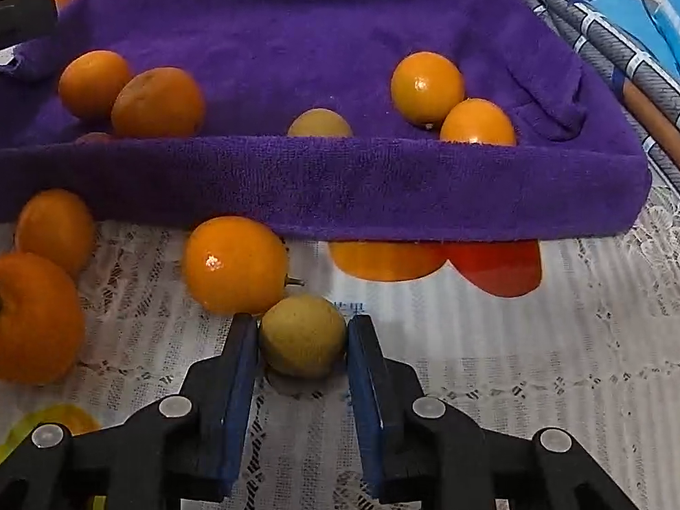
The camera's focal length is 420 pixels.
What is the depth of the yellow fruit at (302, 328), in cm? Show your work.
Real size ≈ 2.4 cm
Edges: (296, 378), (307, 293)
Size in the image = √((307 − 296)² + (378 − 293)²) = 86 px
Distance = focal length × real size ÷ size in the image = 420 × 2.4 ÷ 86 = 11.7 cm
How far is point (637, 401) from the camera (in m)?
0.103
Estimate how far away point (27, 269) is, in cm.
10.5
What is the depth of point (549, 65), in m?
0.187
